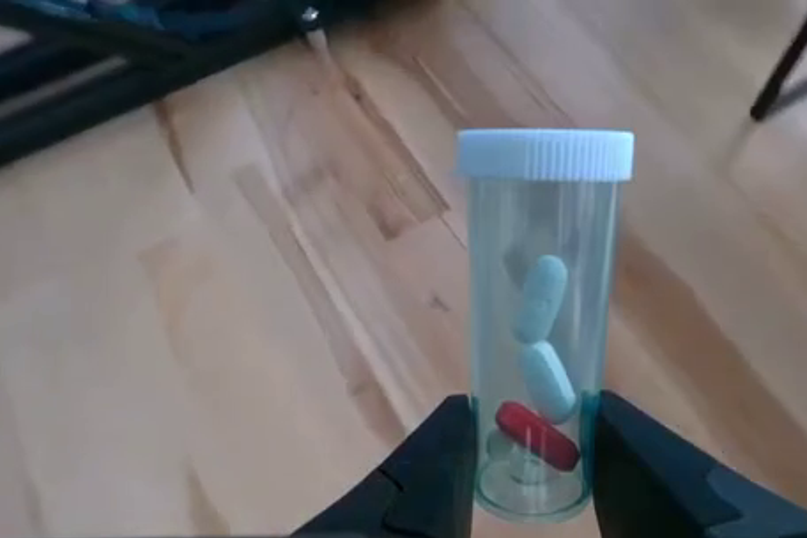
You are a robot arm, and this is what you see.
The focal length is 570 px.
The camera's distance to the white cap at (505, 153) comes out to 8.5 cm.
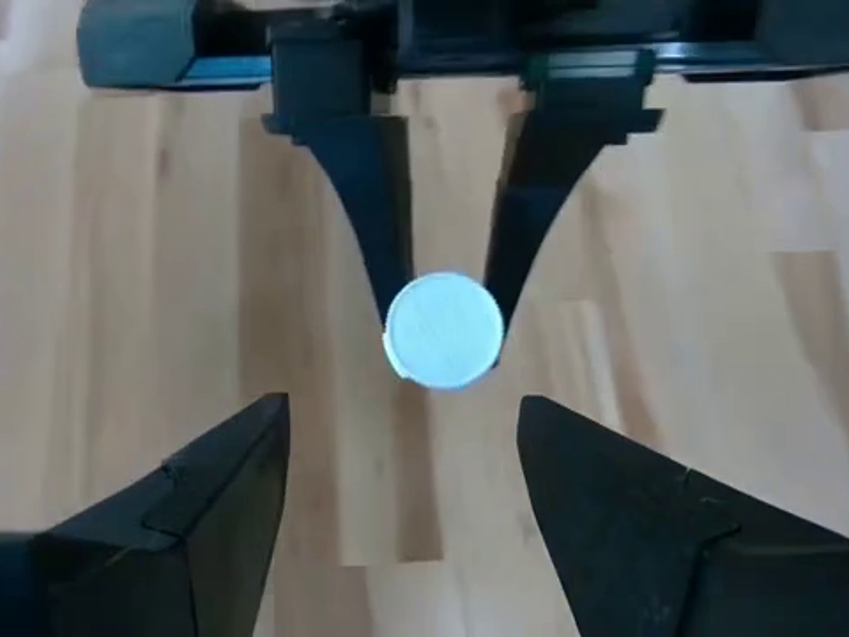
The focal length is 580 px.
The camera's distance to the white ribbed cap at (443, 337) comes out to 12.2 cm.
